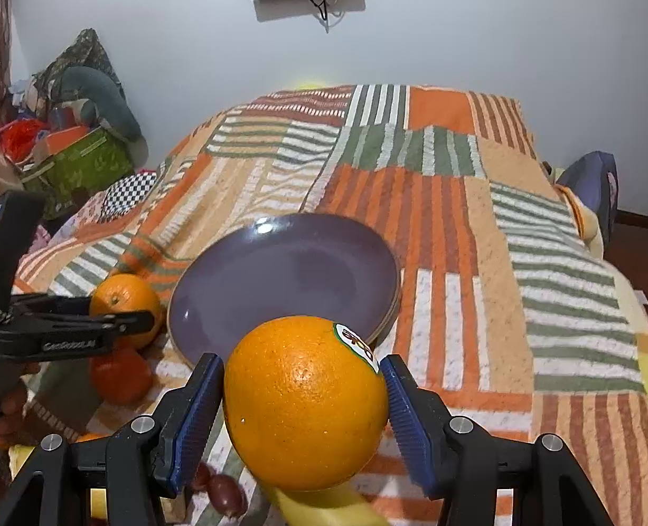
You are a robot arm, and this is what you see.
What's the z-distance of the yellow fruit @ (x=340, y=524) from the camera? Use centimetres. about 10.7 cm
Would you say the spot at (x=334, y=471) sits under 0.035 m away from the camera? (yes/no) no
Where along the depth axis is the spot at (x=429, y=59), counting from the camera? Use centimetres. about 102.5 cm
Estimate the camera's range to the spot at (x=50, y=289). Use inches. about 11.7 in
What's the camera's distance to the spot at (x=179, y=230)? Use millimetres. about 361 mm
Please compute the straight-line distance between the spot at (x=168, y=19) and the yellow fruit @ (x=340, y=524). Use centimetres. about 160.6 cm
